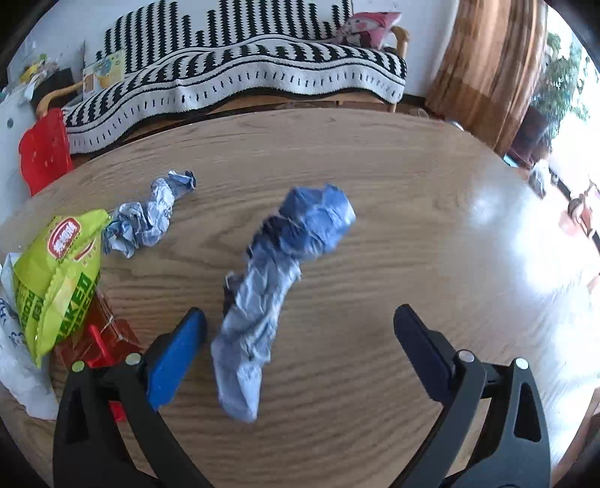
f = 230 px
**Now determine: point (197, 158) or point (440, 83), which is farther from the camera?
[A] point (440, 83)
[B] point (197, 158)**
[A]

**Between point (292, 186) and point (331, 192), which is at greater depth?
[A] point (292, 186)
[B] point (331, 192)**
[A]

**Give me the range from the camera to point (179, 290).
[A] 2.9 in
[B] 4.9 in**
[B]

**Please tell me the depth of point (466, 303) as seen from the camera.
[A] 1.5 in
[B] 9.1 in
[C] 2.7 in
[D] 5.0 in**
[D]

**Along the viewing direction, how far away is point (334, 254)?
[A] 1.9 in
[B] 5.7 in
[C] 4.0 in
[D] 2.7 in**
[B]

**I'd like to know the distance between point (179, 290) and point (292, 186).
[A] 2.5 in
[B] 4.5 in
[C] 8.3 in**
[B]

